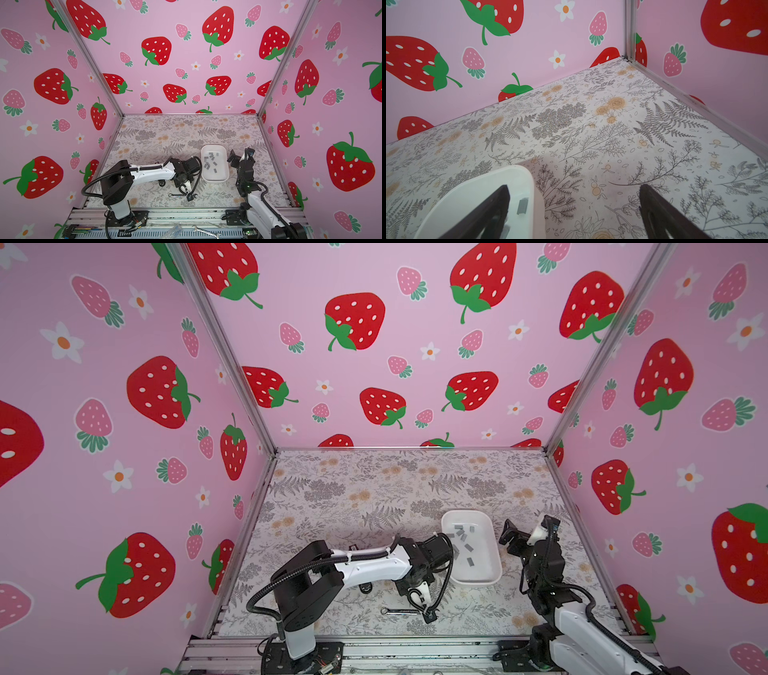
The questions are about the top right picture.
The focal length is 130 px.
- Before grasping the staples near (523, 205), does the gripper need to go left? Reply YES or NO.
- YES
- you need to point at the staples near (523, 205) - up or down in your camera picture?
- Down
